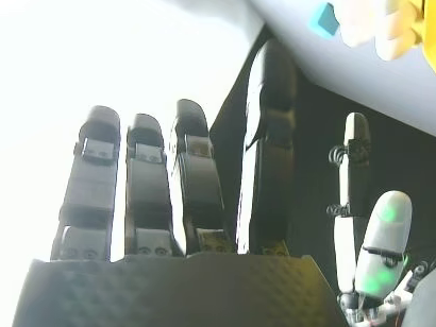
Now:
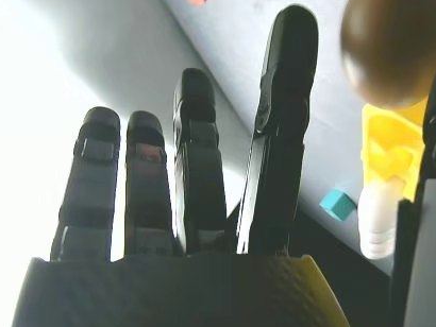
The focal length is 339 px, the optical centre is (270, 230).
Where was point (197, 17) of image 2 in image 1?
out of view
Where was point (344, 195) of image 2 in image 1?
[328, 5]
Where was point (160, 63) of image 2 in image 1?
out of view
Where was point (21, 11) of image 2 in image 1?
out of view
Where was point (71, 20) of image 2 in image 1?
out of view
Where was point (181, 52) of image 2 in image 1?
out of view
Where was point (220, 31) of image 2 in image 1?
out of view
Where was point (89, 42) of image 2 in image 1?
out of view
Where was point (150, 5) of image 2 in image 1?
out of view
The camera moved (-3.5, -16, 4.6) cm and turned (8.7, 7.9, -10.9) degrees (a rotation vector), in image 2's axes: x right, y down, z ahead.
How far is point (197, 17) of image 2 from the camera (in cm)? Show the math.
Same point in image 1: out of view, so can't triangulate
Depth by eye ≈ 29.3 cm
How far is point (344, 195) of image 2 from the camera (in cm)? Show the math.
Same point in image 1: (328, 5)
Lens distortion: too large to triangulate
Depth by eye ≈ 42.3 cm
